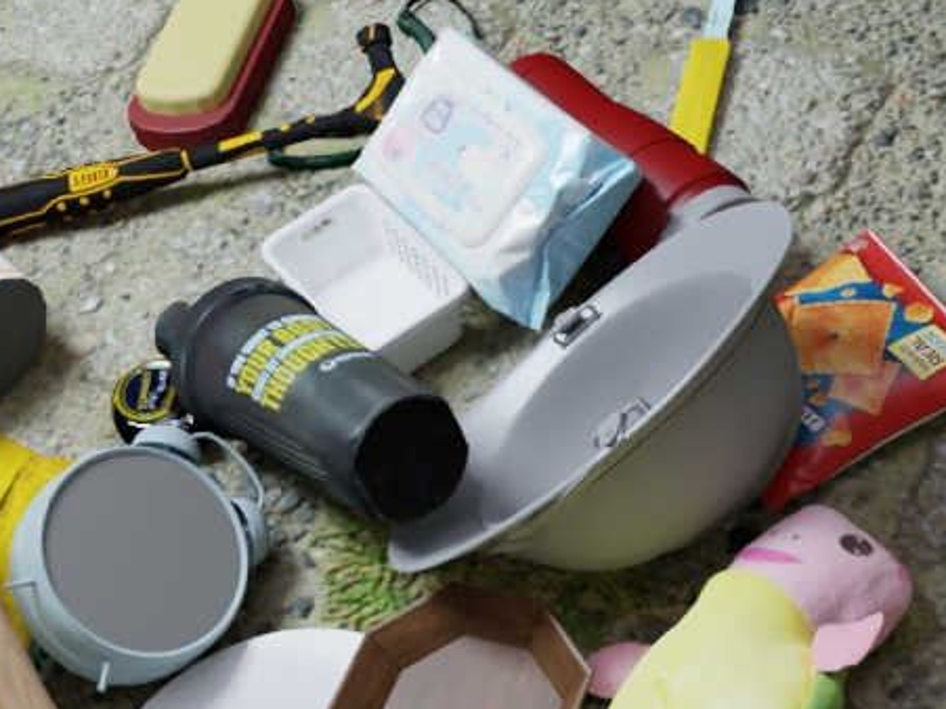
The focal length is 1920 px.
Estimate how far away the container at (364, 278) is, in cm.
116.3
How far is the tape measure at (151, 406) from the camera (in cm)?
114.9
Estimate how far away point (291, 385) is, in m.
1.007
